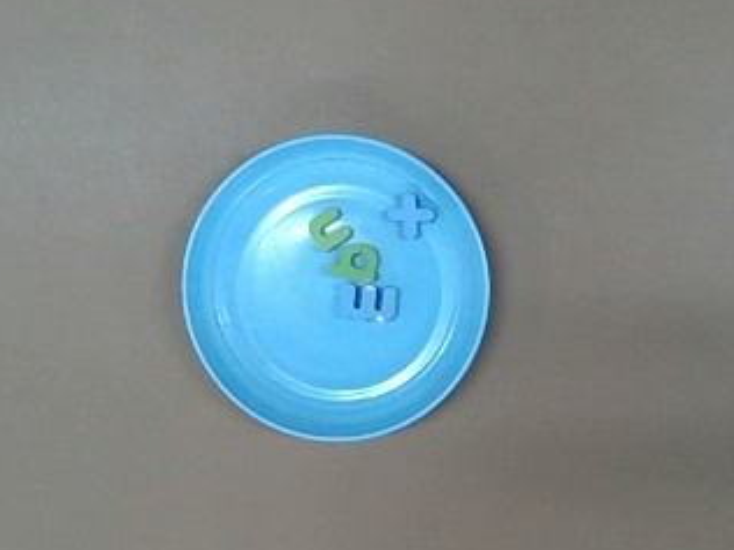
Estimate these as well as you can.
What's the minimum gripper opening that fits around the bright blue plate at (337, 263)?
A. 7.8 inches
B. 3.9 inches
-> A
